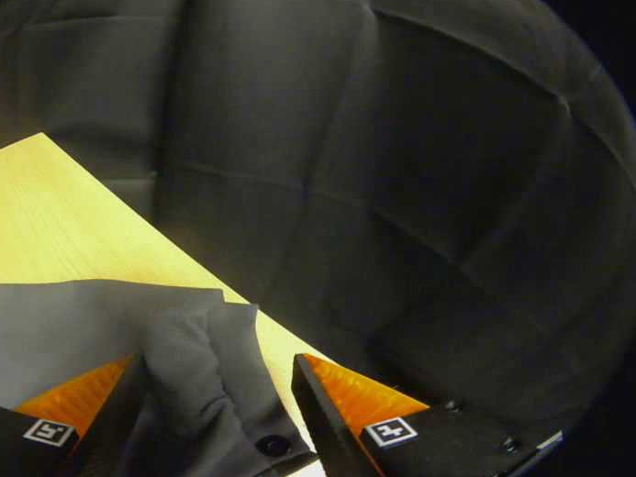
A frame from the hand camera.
depth of the spot at (383,97)
Use cm. No need to be exact.

42 cm

Can you tell how far the spot at (346,127) is from the camera? Use cm. No need to be exact.

45 cm

Answer this for the image: the spot at (324,67) closer to the camera than the spot at (284,222)? (yes/no)

Yes

How far back from the lens is the spot at (138,42)? Use cm. No need to be exact.

30 cm

Can you tell how far the spot at (243,59) is from the camera? Use cm. No need to be exact.

39 cm

Need depth of the spot at (81,63) from the camera. Use cm. No need to be exact.

24 cm

Could you tell me how far apart the spot at (138,42) and the spot at (81,63) really are? Use cm. No need to be exact.

11 cm

